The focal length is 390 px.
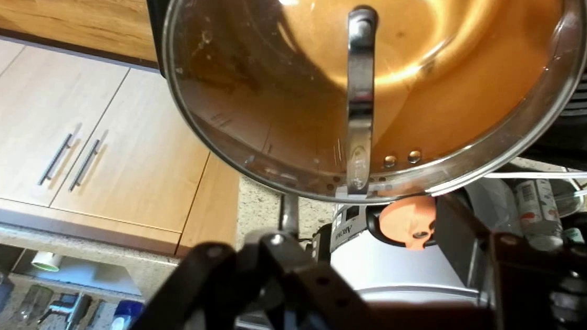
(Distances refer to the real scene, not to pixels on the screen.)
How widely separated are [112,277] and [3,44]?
0.961 metres

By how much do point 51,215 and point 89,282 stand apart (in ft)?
1.244

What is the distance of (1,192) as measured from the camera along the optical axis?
113.8 centimetres

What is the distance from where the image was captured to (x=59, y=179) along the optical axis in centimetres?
118.8

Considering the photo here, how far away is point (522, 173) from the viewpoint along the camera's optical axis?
45.2cm

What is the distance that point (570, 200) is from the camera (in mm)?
582

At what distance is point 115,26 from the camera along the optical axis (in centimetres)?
150.4

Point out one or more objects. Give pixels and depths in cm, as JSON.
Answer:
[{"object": "white appliance", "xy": [395, 268], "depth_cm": 43.6}]

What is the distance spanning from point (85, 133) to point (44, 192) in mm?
239

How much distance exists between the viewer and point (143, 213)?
3.836 ft

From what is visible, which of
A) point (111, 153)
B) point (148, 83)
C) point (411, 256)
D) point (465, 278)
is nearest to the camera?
point (465, 278)

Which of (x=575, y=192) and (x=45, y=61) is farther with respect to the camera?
(x=45, y=61)

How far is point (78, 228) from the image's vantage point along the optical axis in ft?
3.665

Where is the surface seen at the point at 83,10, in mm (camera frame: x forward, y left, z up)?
(1466, 788, 579)

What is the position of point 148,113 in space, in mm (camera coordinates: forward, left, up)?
(1399, 520, 186)

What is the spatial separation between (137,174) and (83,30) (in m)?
0.710

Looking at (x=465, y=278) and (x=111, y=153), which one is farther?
(x=111, y=153)

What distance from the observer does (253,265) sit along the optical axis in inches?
4.60
